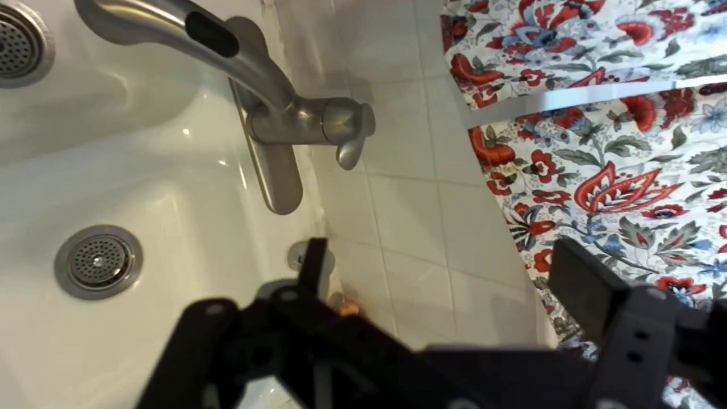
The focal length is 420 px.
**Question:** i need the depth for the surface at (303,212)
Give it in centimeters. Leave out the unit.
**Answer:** 62.1

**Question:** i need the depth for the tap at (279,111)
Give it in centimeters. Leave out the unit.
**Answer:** 40.7

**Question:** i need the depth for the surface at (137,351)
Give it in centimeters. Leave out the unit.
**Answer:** 68.3

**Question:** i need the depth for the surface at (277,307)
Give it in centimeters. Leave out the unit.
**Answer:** 11.0

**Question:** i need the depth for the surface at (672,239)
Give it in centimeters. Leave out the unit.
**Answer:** 29.5

